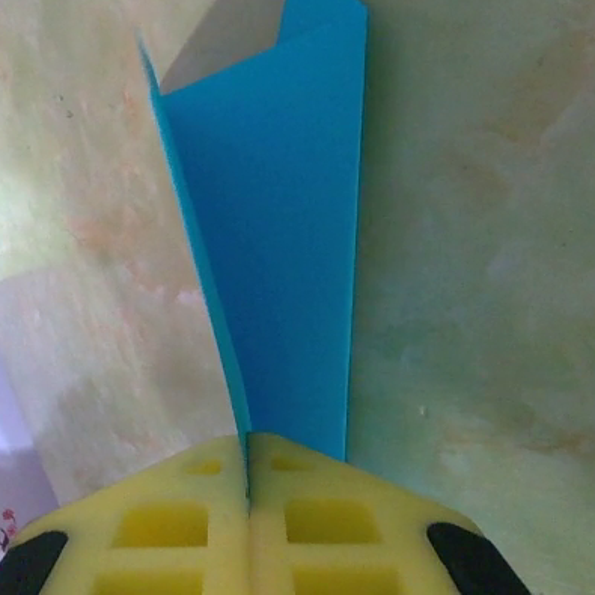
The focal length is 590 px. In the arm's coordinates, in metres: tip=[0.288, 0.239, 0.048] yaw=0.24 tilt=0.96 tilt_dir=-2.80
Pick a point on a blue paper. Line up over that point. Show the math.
Blue paper: at (264, 136)
Spot straight below the gripper: (401, 370)
Error right in the picture ≈ -0.020 m
Error up in the picture ≈ 0.045 m
Picture right, in the arm's axes = (cos(yaw), sin(yaw)) = (cos(0.24), sin(0.24)) = (0.971, 0.238)
Picture up, in the arm's axes = (-sin(yaw), cos(yaw)) = (-0.238, 0.971)
Move = error right · picture right + error up · picture up = -0.020 · (0.971, 0.238) + 0.045 · (-0.238, 0.971) = (-0.030, 0.039) m
Target = tip + move = (0.288, 0.239) + (-0.030, 0.039) = (0.258, 0.278) m
Distance to move = √((-0.030)² + 0.039²) = 0.049 m
Lined up before moving (within 0.02 m)? 0.049 ≥ 0.02, so no
